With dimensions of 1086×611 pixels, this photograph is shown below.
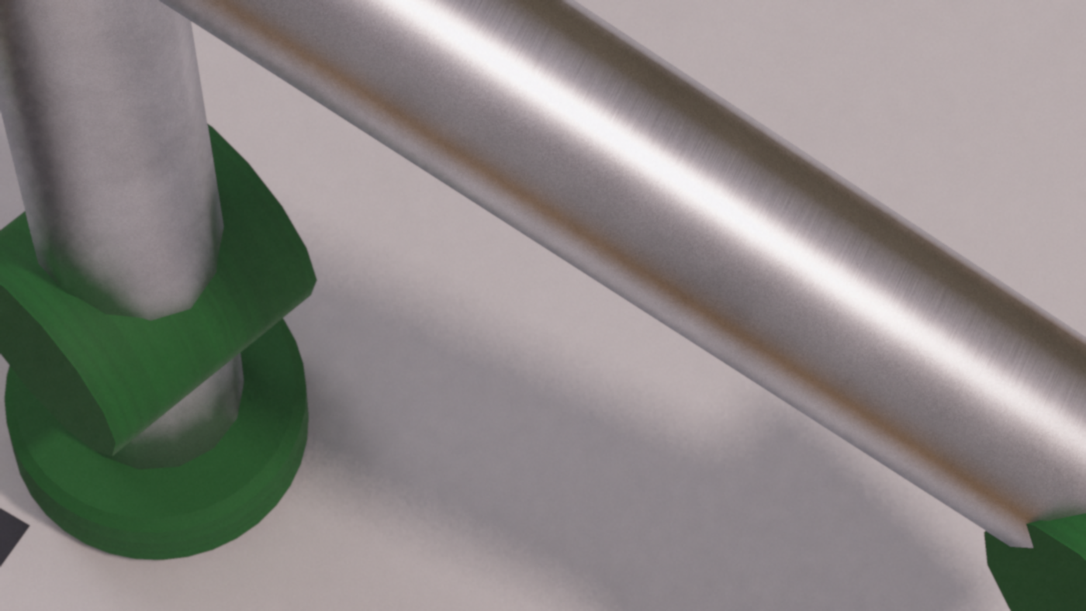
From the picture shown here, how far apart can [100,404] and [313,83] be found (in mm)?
254

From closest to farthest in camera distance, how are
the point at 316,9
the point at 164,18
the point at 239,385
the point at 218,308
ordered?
the point at 316,9 → the point at 164,18 → the point at 218,308 → the point at 239,385

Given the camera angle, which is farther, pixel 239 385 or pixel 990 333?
pixel 239 385

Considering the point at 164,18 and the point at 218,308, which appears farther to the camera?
the point at 218,308

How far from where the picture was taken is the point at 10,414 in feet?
5.04

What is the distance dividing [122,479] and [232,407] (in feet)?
0.16

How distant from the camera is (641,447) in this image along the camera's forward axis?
157.2 centimetres

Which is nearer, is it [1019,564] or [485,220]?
[1019,564]

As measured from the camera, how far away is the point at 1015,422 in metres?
1.23

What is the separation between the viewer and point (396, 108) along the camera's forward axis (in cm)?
119.0

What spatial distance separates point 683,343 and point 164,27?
14.79 inches

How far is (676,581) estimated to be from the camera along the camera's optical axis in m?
1.55

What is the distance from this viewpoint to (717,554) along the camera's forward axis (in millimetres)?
1554

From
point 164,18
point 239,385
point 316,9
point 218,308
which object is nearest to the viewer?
point 316,9

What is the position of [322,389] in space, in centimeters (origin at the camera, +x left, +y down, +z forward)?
(8.4, 3.2, 158.0)

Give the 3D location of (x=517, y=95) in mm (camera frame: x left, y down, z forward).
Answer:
(7, -60, 1188)

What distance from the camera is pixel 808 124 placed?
1.63 metres

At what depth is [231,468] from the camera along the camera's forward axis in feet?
5.01

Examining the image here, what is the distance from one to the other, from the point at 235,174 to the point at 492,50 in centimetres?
26.1

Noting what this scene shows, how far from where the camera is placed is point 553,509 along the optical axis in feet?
5.12

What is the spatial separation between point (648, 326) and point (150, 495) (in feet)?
0.68

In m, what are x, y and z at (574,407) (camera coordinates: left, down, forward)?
(-0.012, 0.039, 1.579)

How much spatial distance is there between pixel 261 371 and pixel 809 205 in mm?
381
